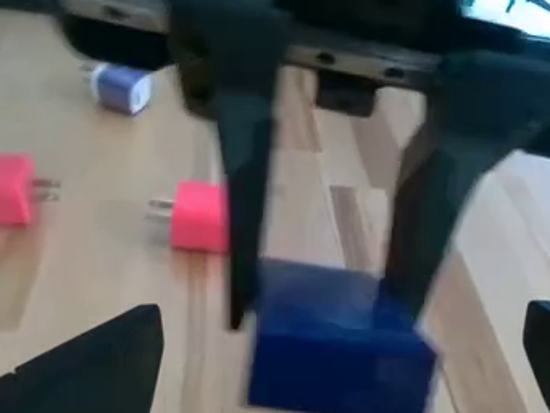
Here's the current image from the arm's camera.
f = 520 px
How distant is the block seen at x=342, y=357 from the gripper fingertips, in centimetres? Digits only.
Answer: 1.7
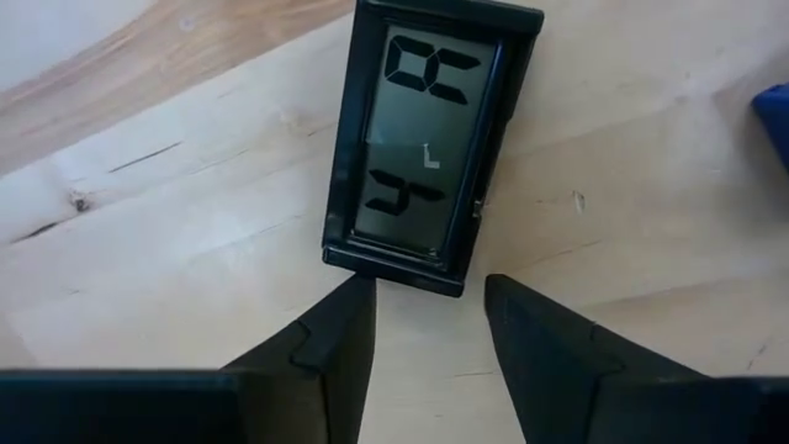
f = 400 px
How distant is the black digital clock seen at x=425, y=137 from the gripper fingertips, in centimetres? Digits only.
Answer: 4.9
